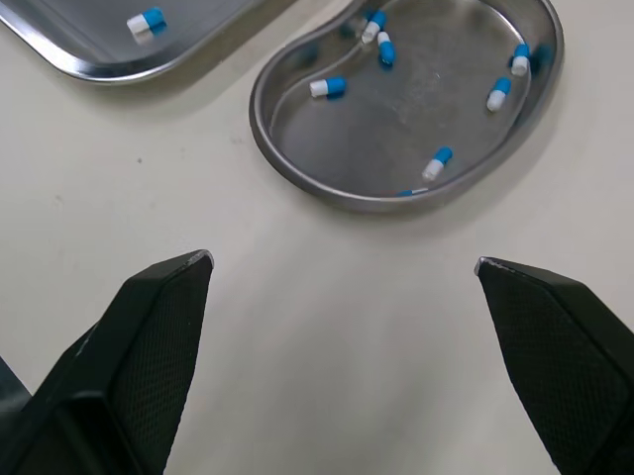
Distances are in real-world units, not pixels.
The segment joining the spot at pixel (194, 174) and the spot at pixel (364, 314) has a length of 4.2 in.
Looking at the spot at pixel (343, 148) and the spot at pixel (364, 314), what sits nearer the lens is the spot at pixel (364, 314).
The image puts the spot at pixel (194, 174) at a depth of 7.6 in.
